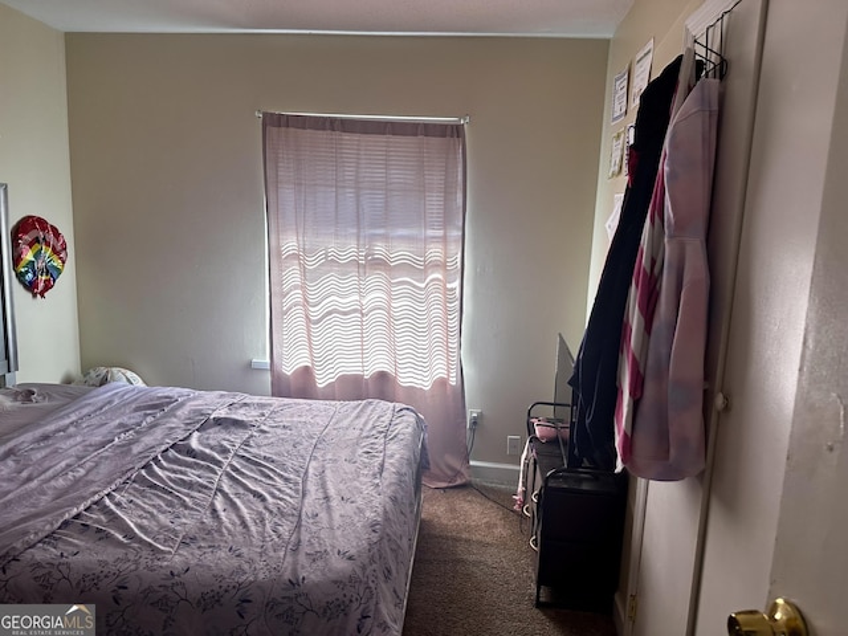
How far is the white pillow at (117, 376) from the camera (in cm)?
313.9
